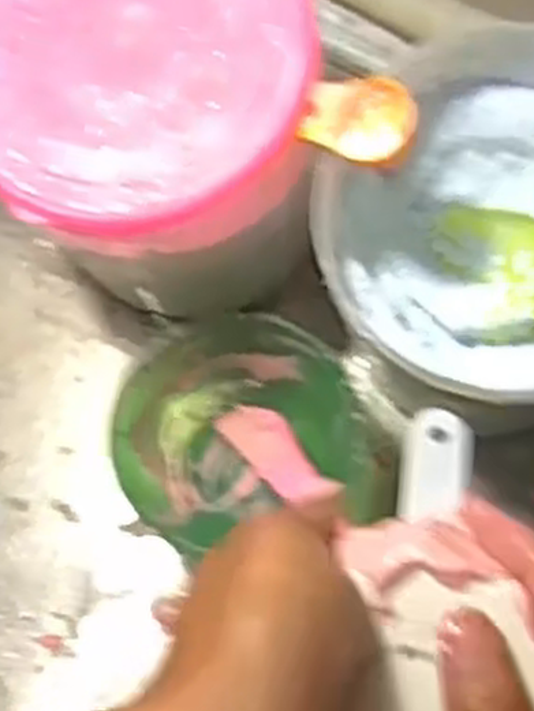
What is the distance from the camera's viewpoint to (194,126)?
17.62 inches

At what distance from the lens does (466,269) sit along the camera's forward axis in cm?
52.9

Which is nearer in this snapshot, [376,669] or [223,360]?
[376,669]

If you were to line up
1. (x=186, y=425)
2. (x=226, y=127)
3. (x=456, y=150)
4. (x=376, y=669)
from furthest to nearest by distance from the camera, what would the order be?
(x=186, y=425)
(x=456, y=150)
(x=226, y=127)
(x=376, y=669)

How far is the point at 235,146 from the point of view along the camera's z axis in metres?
0.446

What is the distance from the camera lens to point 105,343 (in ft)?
2.050

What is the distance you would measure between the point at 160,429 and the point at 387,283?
139 mm

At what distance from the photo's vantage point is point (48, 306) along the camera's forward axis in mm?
627

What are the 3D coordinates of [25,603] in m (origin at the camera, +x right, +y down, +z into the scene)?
(-0.130, 0.135, 0.586)

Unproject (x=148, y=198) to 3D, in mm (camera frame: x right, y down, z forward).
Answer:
(-48, -63, 447)

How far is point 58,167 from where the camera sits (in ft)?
1.489

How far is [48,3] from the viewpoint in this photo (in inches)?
18.44

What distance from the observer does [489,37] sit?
479 millimetres

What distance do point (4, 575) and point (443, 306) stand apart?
10.87 inches

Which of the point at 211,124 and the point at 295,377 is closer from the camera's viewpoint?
the point at 211,124

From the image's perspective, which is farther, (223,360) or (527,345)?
(223,360)

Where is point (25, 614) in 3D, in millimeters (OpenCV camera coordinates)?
(-130, 140, 584)

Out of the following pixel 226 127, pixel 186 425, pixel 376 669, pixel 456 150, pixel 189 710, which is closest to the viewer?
pixel 189 710

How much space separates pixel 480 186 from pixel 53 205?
206mm

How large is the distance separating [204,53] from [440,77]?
0.352ft

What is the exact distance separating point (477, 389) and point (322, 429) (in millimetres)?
117

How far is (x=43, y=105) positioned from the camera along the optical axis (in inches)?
18.10

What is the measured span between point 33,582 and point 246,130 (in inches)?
11.14
